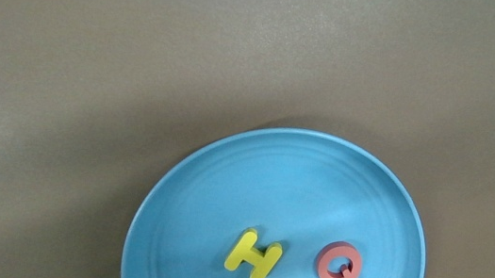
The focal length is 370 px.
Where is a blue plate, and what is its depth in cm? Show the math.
Position in the image: (273, 181)
Edge pixels: (122, 262), (424, 262)
Span in the image = 424 - 122 = 302 px
True span: about 19.5 cm
Distance = focal length * true span / span in the image = 370 * 19.5 / 302 = 23.9 cm
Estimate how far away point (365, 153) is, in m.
0.22
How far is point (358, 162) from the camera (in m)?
0.23
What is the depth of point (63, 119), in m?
0.22
